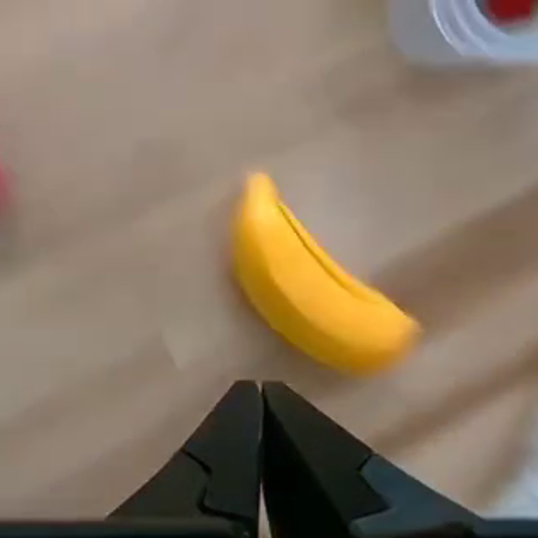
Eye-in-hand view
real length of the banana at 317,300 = 8.9 cm.
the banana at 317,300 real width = 3.7 cm.
